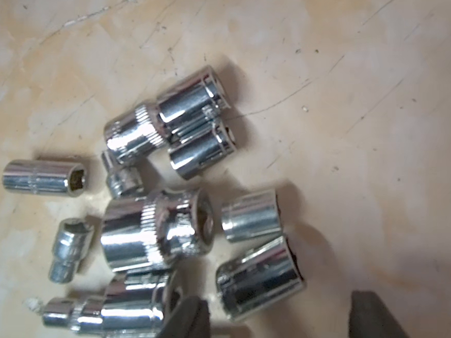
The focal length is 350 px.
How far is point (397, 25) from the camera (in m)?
0.128
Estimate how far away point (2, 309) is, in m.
0.131
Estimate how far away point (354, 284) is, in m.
0.120
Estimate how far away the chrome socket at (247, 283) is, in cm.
11.3
